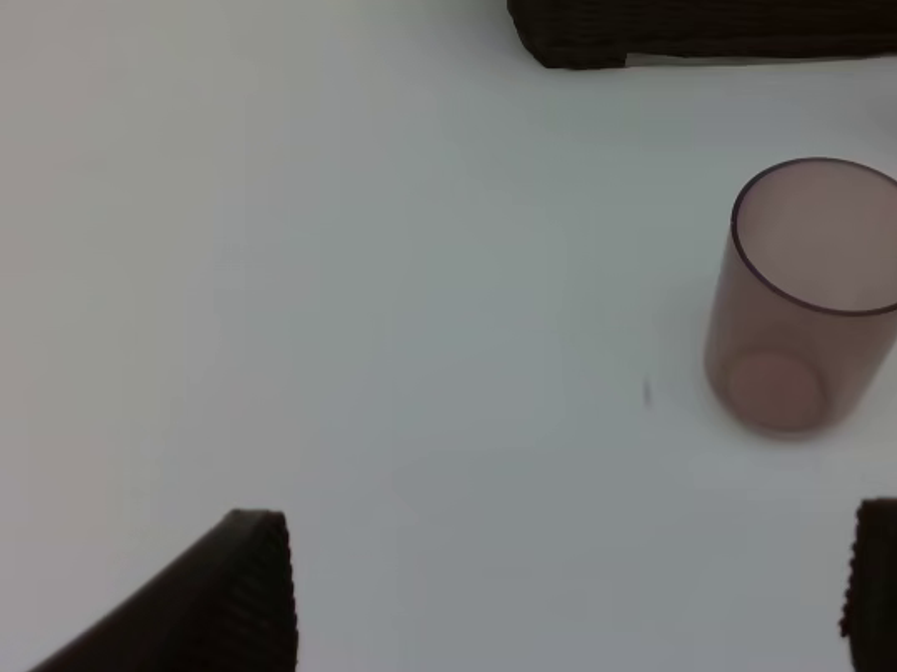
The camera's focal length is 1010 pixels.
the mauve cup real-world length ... 0.105m
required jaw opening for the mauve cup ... 0.065m
